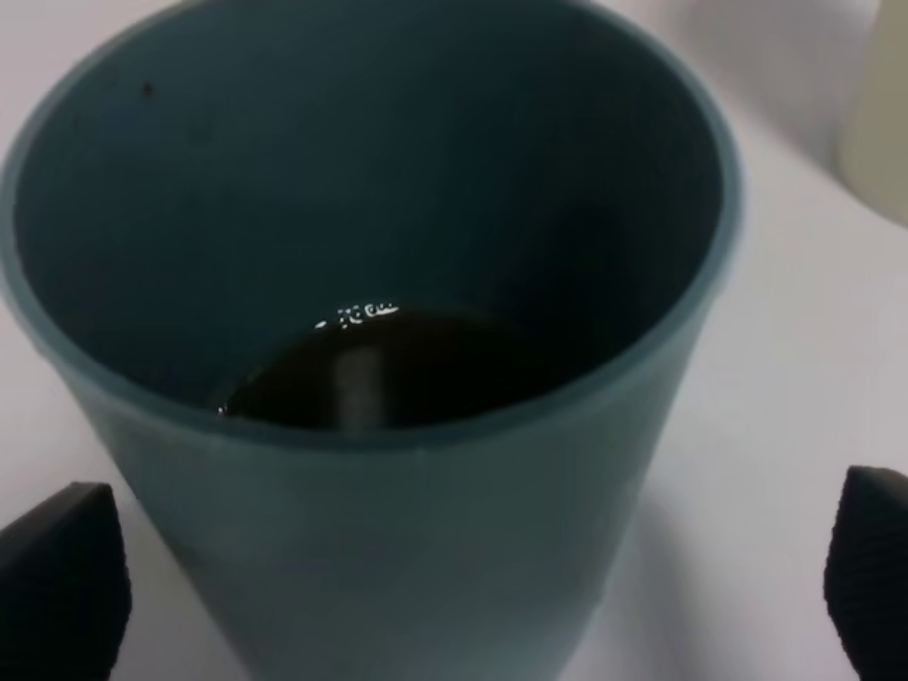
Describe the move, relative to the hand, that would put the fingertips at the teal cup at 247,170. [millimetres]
Left 36 millimetres, up 49 millimetres, forward 32 millimetres
